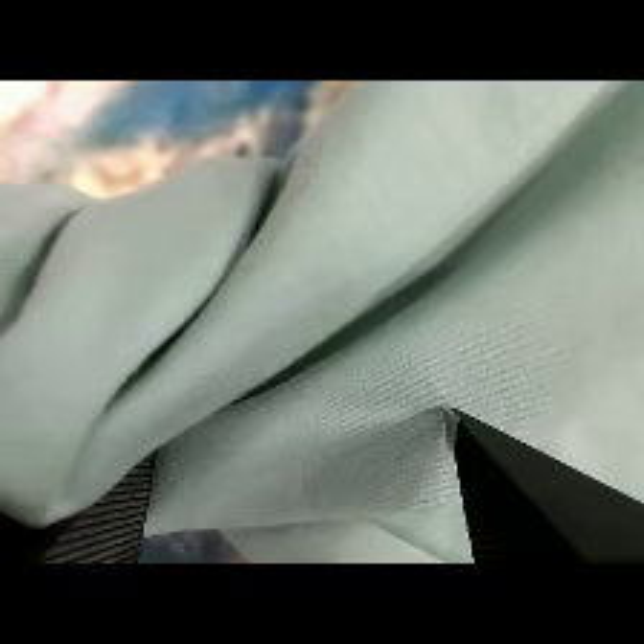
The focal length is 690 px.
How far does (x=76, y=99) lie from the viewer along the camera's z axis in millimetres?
144

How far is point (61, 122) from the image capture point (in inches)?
5.67
